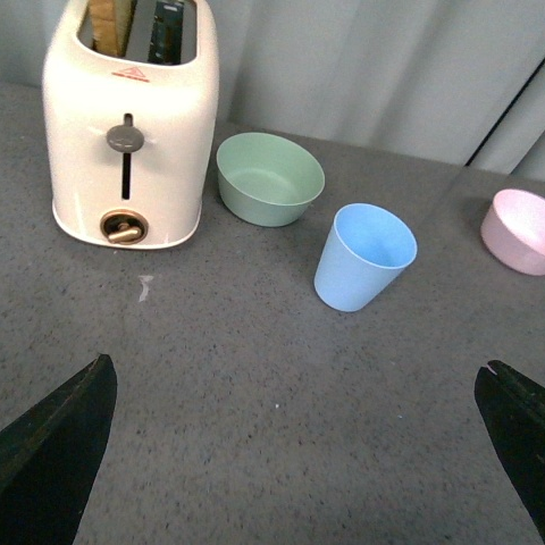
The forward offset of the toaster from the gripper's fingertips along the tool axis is 10 inches.
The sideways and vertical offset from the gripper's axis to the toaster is 4 inches to the left and 0 inches up.
